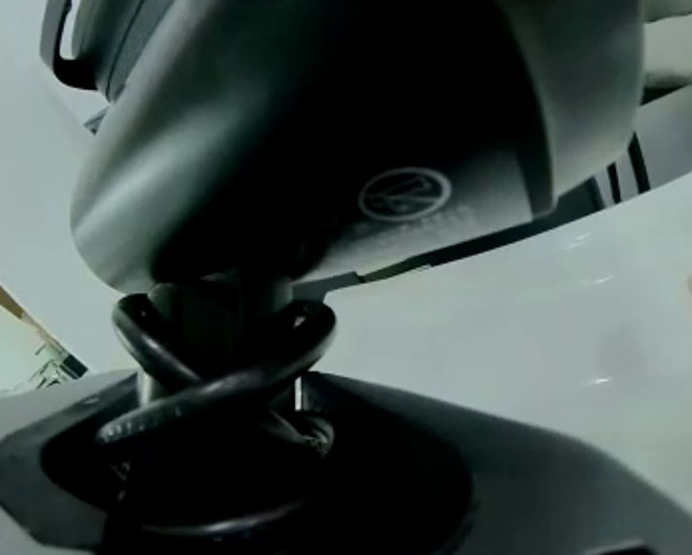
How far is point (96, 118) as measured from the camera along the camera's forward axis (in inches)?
13.41

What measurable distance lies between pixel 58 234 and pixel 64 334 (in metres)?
0.14

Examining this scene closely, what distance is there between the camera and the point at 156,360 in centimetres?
7.4

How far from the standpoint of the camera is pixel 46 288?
0.829 ft

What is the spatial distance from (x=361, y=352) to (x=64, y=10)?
0.54 meters

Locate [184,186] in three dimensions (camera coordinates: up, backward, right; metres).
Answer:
(0.021, -0.060, -0.036)

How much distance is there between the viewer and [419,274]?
1.069ft

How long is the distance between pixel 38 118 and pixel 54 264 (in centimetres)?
23.5

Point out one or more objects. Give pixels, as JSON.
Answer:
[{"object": "dryer", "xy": [338, 58]}]

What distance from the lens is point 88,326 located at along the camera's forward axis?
0.29 m

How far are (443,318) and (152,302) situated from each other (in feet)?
0.81

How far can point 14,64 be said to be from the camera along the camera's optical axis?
20.3 cm

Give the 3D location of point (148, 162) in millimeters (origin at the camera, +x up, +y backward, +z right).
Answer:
(27, -57, -46)

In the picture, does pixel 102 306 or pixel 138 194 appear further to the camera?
pixel 102 306

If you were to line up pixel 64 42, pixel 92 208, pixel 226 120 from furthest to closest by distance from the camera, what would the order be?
pixel 64 42, pixel 92 208, pixel 226 120

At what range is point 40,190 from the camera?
0.823ft

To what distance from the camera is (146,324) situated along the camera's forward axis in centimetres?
7.7

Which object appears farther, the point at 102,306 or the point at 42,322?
the point at 102,306
